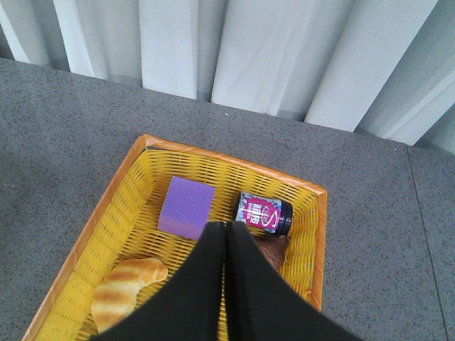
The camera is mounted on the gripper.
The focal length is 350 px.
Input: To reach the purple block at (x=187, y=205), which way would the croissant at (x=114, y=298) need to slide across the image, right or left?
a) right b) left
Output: a)
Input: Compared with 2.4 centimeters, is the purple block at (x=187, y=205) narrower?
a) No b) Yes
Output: a)
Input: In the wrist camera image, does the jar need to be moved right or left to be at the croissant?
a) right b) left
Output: b)
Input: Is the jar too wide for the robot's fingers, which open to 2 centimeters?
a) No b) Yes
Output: b)
